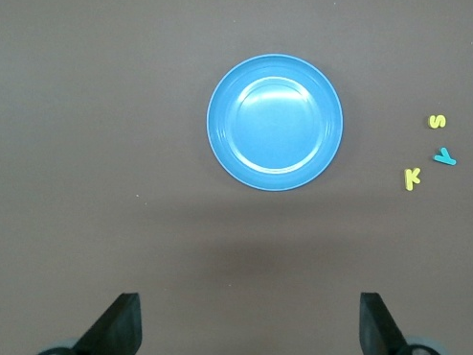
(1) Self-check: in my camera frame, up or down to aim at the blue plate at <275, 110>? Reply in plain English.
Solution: Pointing the TCP at the blue plate at <275, 110> means moving it in the image up.
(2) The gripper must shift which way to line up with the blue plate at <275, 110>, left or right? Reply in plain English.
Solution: The side of the gripper that the blue plate at <275, 110> is on is the right.
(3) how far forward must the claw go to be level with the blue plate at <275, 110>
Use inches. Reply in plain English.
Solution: To be level with the blue plate at <275, 110>, the gripper must still advance 15.8 in.
